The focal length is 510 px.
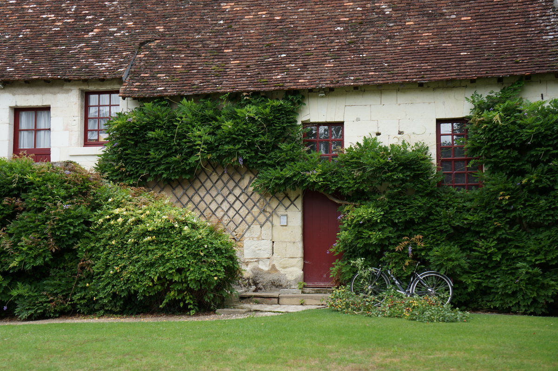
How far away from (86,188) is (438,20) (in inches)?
313

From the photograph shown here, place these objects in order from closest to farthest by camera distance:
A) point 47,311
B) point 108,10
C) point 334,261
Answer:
point 47,311
point 334,261
point 108,10

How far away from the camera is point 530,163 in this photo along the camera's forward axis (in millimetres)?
8961

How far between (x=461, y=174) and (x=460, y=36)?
288 centimetres

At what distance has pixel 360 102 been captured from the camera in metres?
10.3

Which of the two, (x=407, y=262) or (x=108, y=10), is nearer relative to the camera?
(x=407, y=262)

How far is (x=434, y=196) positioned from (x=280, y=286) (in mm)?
3511

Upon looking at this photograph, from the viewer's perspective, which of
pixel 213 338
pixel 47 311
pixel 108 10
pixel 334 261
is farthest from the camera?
pixel 108 10

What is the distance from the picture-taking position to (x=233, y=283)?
30.0 feet

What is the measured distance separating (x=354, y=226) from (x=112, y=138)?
5306 millimetres

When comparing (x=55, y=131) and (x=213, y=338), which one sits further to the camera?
(x=55, y=131)

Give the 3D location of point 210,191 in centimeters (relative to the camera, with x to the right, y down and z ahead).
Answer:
(-143, 12, 1065)

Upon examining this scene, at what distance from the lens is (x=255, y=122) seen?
10.2 metres

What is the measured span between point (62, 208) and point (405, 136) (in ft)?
21.4

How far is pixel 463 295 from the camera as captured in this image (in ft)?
29.7

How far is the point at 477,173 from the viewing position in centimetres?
941

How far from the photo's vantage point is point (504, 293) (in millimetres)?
8781

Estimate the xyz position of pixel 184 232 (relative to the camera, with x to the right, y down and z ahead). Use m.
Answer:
(-1.57, 0.78, 8.45)

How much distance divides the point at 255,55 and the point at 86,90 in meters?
3.91

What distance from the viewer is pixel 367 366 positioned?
5230 millimetres

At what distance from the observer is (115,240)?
866 centimetres

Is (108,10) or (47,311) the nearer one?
(47,311)

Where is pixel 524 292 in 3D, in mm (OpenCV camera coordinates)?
(4167, 1809, 8617)
